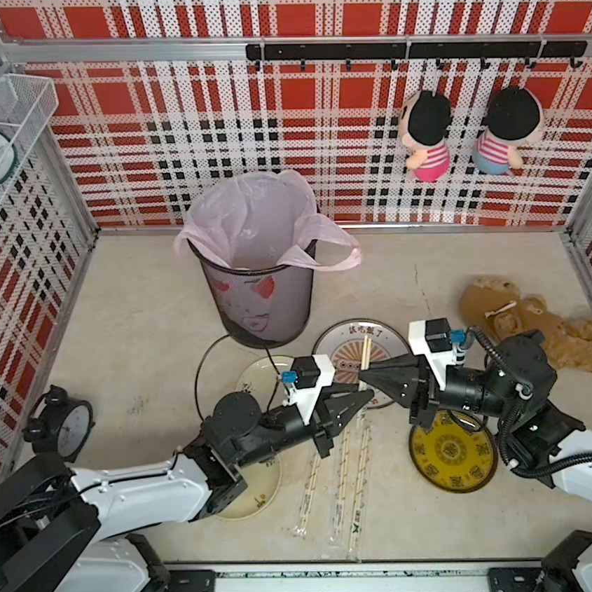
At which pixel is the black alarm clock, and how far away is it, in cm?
(58, 424), 82.5 cm
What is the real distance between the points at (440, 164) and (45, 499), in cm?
85.1
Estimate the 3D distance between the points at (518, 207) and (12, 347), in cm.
114.3
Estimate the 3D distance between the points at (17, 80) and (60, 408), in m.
0.578
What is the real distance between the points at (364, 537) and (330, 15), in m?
0.868
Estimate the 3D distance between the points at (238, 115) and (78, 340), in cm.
57.3
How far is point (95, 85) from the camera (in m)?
0.987
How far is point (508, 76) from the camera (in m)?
0.985
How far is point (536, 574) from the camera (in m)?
0.762
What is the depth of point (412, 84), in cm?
100.0
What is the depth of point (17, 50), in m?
0.898
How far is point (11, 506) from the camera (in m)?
0.452
